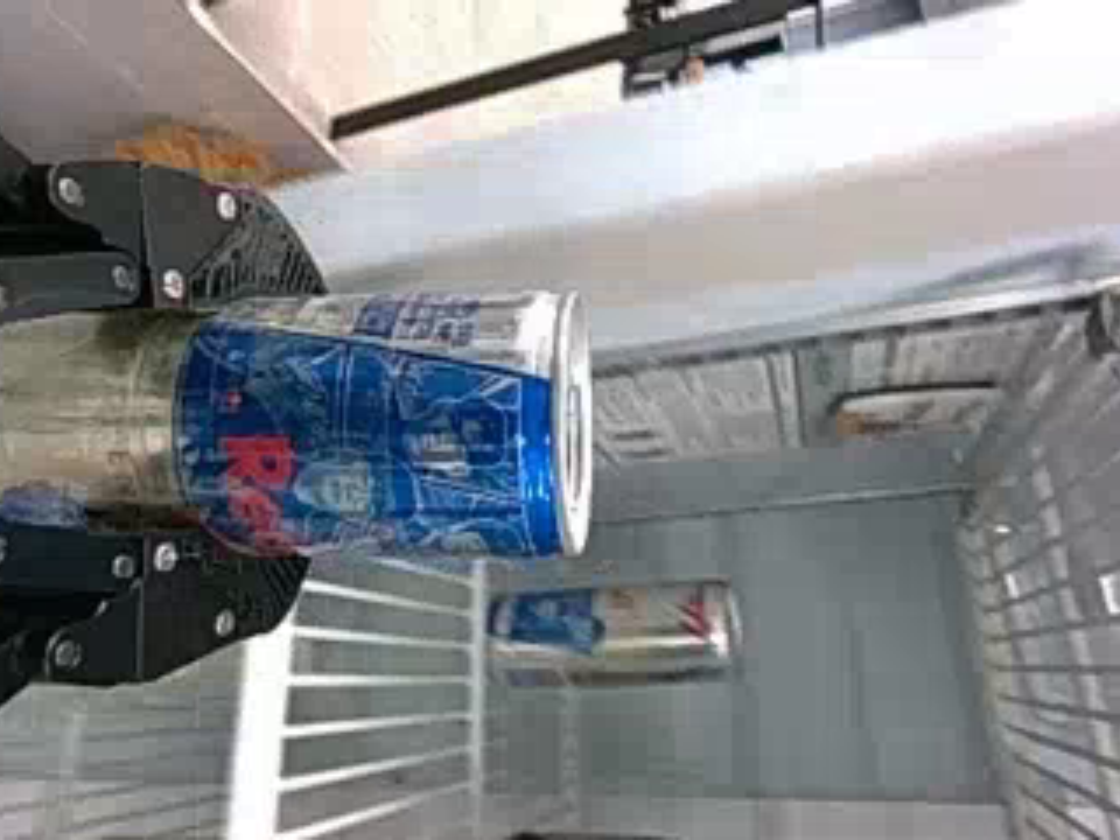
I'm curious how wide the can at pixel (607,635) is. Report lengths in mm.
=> I'd estimate 48 mm.
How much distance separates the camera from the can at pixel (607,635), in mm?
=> The camera is 394 mm from the can at pixel (607,635).
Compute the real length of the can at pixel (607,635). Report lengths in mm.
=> Estimated 132 mm.
